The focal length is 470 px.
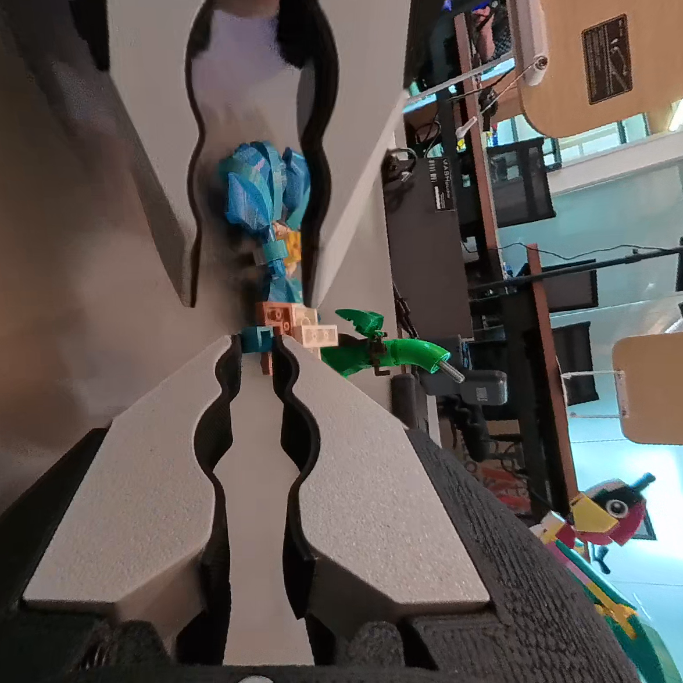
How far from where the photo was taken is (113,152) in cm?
16.2

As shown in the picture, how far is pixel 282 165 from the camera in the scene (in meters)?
0.256

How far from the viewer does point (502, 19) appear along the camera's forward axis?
2.574 m

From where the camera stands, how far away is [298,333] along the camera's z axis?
0.524 feet

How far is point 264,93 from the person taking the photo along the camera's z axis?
29.9cm

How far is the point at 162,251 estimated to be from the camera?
13.5 centimetres

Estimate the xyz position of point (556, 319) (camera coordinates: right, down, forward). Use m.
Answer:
(1.498, -0.132, 3.783)

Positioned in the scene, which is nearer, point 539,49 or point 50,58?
point 50,58

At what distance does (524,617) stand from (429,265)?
0.606m

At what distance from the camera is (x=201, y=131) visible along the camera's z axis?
4.79 inches

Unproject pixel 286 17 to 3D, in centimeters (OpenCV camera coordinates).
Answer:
(-1.7, -9.0, 13.8)

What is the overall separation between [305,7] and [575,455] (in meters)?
3.985

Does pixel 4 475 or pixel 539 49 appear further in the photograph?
pixel 539 49

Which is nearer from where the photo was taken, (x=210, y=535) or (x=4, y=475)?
(x=210, y=535)

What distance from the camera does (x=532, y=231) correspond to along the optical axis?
405.4 cm

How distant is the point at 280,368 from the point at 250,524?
0.370 feet

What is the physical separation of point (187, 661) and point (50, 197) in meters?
0.161
